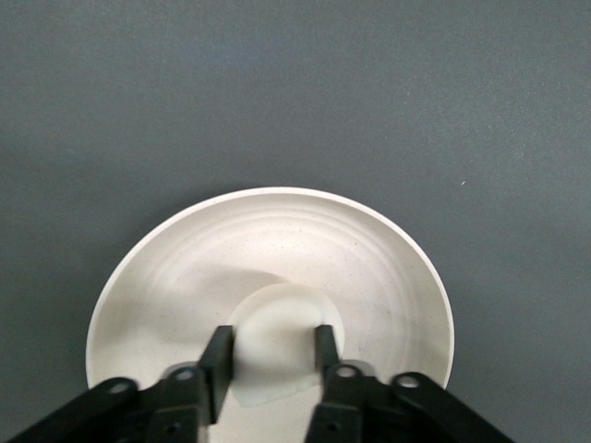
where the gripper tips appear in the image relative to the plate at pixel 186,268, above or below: Below.
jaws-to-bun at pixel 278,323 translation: Right: 0.00 meters, up: 0.02 meters, back: 0.01 meters.
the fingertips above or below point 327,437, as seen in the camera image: Above.
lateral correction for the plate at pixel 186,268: Left.
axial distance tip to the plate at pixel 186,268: 0.03 meters.
